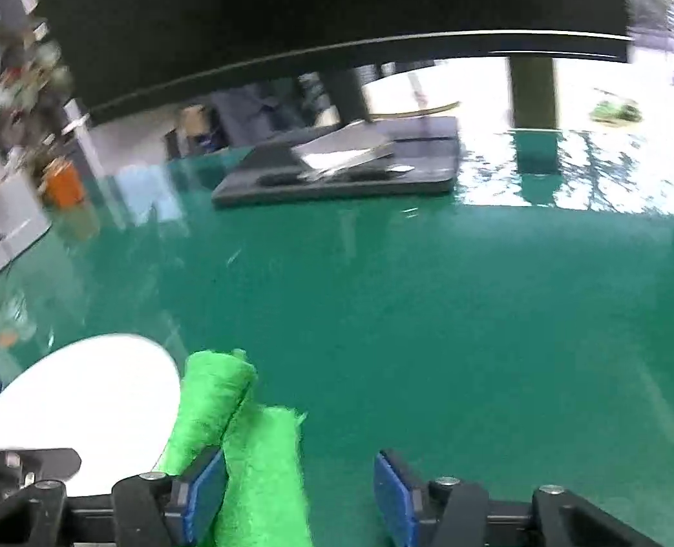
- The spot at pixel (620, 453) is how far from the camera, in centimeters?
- 16.3 centimeters
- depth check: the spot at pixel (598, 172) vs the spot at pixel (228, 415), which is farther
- The spot at pixel (598, 172)
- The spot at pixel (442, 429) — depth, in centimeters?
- 19.3 centimeters
